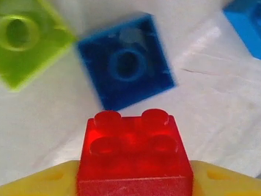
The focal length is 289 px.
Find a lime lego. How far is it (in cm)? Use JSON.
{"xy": [12, 29], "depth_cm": 10.5}
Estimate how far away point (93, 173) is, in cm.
7.7
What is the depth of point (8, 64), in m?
0.10
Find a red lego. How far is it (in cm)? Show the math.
Position in the image: (133, 172)
Opposite edges: (78, 175), (192, 175)
Size in the image = 192 - 78 = 114 px
True size: about 3.0 cm
Depth = focal length * true size / size in the image = 289 * 3.0 / 114 = 7.6 cm
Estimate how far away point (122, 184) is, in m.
0.07
